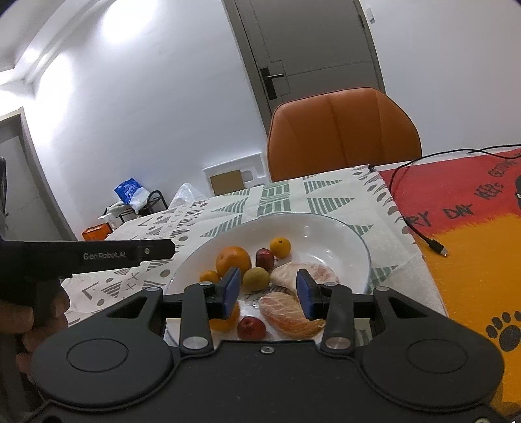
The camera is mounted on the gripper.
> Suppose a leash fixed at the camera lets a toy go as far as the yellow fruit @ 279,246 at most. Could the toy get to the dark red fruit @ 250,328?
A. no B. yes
B.
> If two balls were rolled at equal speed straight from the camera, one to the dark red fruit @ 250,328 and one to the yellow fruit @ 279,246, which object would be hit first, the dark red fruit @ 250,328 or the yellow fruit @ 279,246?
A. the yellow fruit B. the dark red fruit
B.
